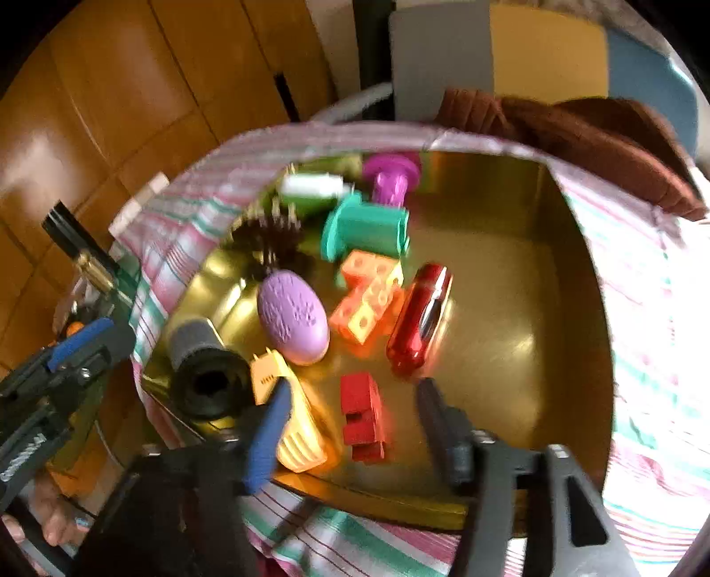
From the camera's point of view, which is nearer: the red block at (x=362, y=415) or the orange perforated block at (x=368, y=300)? the red block
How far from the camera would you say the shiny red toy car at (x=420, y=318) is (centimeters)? approx. 16.0 cm
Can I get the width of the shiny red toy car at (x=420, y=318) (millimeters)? approx. 27 mm
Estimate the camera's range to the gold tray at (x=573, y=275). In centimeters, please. approx. 13.7 cm
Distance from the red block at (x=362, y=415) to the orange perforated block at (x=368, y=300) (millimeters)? approx. 71 mm
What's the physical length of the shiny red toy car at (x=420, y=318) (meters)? approx. 0.077 m
